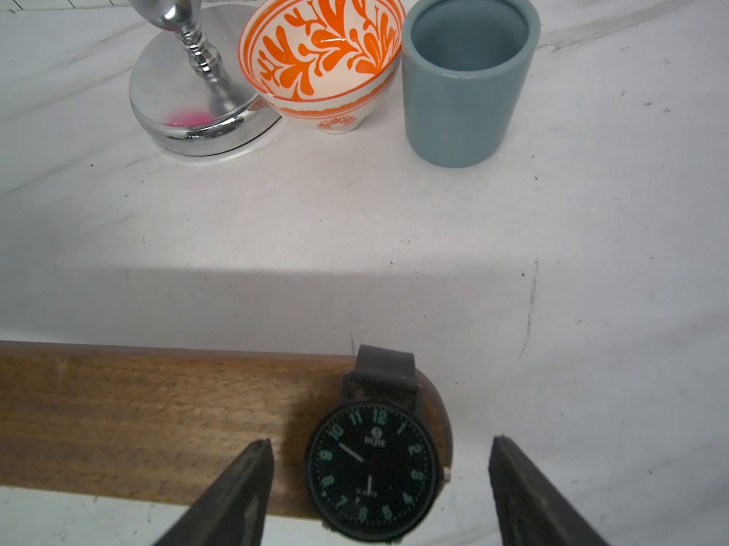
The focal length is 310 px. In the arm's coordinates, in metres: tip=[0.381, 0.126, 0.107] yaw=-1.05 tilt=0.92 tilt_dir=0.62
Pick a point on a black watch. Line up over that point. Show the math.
Black watch: pixel (373, 467)
Spot straight below the gripper: (380, 458)
Offset right in the picture ~ -0.002 m
Offset up in the picture ~ -0.002 m
Picture right, in the arm's axes = (cos(yaw), sin(yaw)) = (cos(-1.05), sin(-1.05)) = (0.498, -0.867)
Picture up, in the arm's axes = (-sin(yaw), cos(yaw)) = (0.867, 0.498)
Move = offset right * picture right + offset up * picture up = -0.002 * (0.498, -0.867) + (-0.002) * (0.867, 0.498) = (-0.003, 0.001) m
Goal = tip + move = (0.381, 0.126) + (-0.003, 0.001) = (0.378, 0.127) m
Distance to move = sqrt((-0.003)**2 + 0.001**2) = 0.003 m
Lined up already (within 0.02 m)? 0.003 < 0.02, so yes
